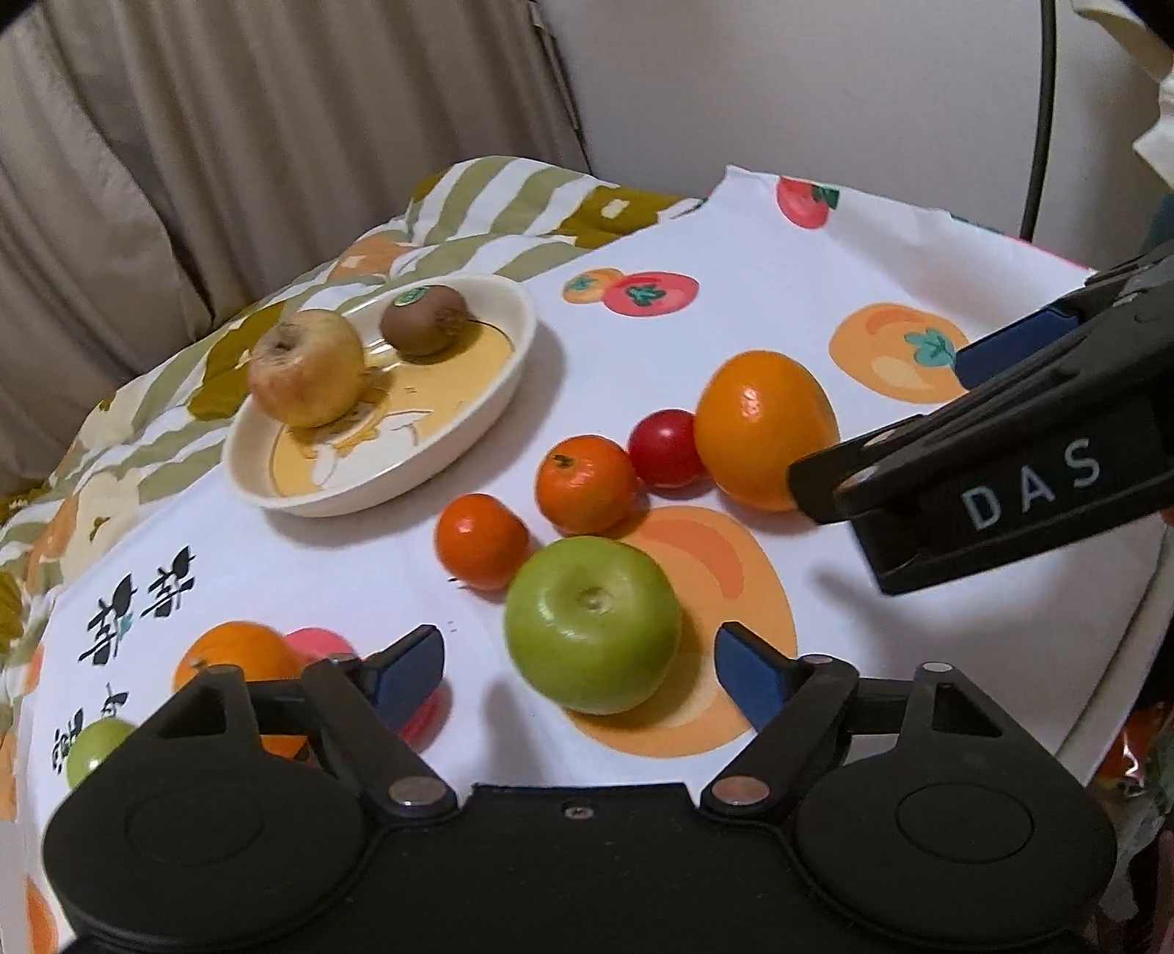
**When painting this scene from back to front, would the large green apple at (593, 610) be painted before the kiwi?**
no

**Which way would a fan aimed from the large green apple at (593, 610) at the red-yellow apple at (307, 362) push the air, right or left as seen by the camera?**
left

